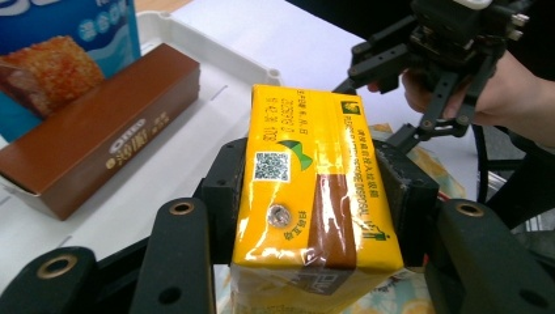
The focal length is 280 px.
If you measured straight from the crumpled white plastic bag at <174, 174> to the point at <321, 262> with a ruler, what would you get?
I can't find the crumpled white plastic bag in this picture.

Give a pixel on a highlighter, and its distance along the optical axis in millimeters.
I don't see a highlighter.

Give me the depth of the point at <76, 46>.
220 millimeters

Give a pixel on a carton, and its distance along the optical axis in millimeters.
<308, 162>, 87 millimeters

